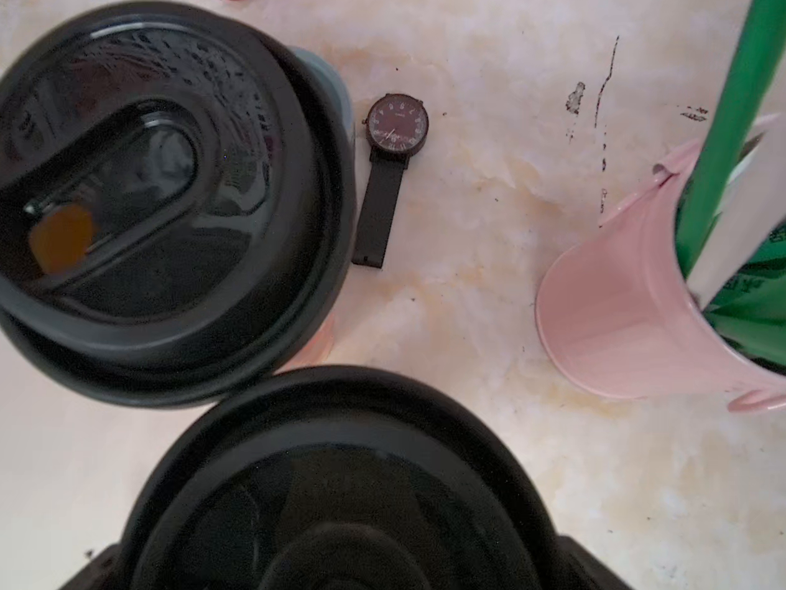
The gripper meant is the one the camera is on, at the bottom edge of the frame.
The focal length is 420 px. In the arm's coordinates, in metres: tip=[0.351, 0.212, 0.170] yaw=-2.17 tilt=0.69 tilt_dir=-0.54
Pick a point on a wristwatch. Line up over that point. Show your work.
Wristwatch: at (387, 166)
Spot straight below the gripper: (349, 495)
Offset right in the image: about 0.024 m
Offset up in the image: about 0.193 m
Image right, in the arm's axes = (cos(yaw), sin(yaw)) = (cos(-2.17), sin(-2.17)) = (-0.564, -0.826)
Image up, in the arm's axes = (-sin(yaw), cos(yaw)) = (0.826, -0.564)
Move = offset right * image right + offset up * image up = 0.024 * (-0.564, -0.826) + 0.193 * (0.826, -0.564) = (0.146, -0.129) m
Goal = tip + move = (0.351, 0.212) + (0.146, -0.129) = (0.497, 0.083) m
Distance to move = sqrt(0.146^2 + (-0.129)^2) = 0.195 m
Lined up before the move (within 0.02 m)? 0.195 >= 0.02, so no
